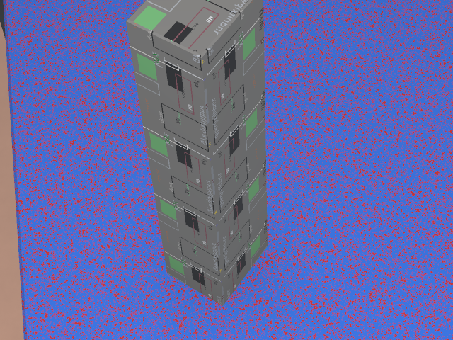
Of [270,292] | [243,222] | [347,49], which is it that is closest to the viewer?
[243,222]

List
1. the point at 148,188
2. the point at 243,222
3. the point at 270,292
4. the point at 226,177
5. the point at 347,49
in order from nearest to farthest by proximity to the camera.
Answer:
the point at 226,177 → the point at 243,222 → the point at 270,292 → the point at 148,188 → the point at 347,49

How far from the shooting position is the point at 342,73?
688 mm

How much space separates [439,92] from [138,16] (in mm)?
282

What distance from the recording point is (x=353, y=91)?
0.680 meters

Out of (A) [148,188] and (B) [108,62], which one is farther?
(B) [108,62]

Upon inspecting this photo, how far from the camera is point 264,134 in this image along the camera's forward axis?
53.3 centimetres

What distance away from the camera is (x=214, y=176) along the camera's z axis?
1.650 ft

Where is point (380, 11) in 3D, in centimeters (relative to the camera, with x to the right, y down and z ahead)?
(9.8, -10.1, 71.6)

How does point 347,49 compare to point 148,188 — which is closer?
point 148,188

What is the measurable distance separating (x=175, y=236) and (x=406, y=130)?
17.1cm

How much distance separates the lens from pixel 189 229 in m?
0.553

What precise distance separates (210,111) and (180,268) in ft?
0.495

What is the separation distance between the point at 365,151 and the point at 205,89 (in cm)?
22.3

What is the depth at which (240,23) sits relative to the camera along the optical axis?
45.0 centimetres

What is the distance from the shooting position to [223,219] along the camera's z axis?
0.538 metres

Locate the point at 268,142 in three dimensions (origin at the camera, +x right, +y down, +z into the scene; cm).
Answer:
(2.5, -1.6, 66.0)

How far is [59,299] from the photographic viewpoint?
1.985ft

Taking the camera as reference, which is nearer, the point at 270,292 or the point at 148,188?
the point at 270,292

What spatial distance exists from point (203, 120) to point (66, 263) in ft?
0.603

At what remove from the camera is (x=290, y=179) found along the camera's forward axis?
2.114ft

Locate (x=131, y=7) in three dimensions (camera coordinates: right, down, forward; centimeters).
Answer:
(-6.2, -10.5, 72.7)

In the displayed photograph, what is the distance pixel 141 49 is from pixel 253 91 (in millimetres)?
63
